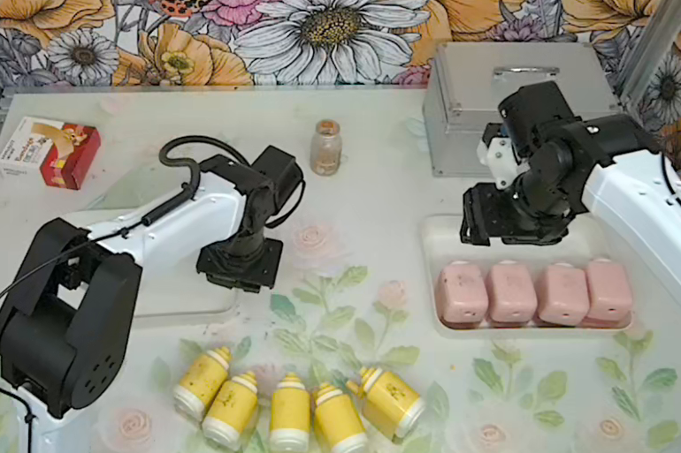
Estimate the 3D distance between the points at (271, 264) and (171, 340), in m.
0.200
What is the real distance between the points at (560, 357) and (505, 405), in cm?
10.8
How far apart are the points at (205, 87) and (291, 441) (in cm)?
69.6
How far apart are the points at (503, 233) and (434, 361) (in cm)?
26.2
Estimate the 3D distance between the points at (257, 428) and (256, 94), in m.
0.627
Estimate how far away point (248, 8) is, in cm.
113.6
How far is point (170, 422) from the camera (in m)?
0.854
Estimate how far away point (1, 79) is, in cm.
125.9
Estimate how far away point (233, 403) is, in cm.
79.0
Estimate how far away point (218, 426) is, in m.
0.777
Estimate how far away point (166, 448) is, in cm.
84.1
